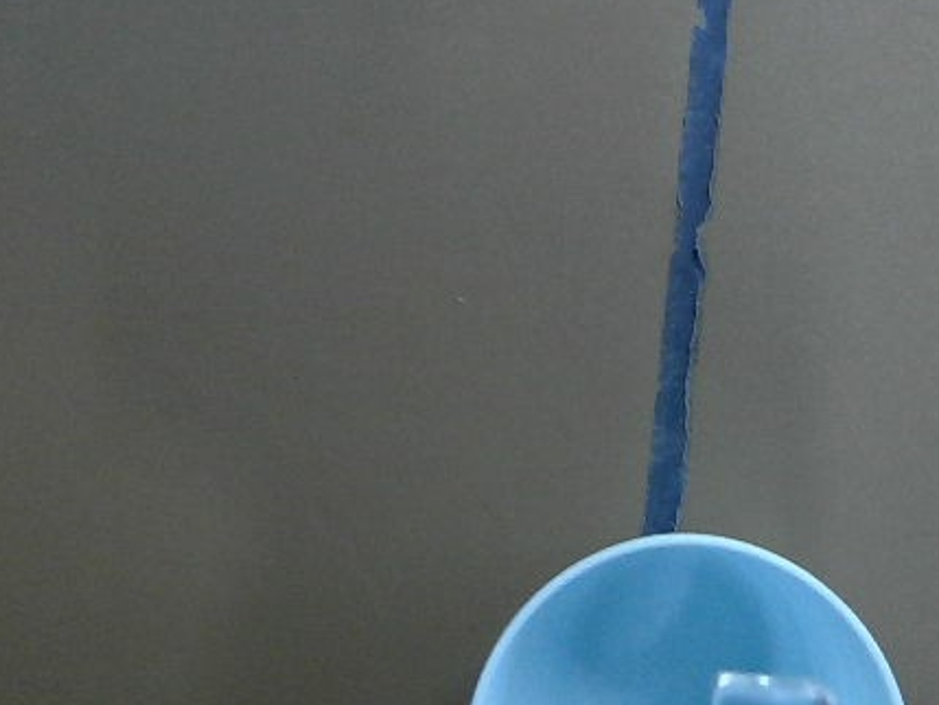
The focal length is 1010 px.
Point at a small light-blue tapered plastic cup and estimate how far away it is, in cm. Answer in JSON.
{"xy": [598, 682], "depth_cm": 23.8}
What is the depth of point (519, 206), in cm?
27.2
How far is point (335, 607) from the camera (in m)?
0.261
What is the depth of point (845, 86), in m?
0.272
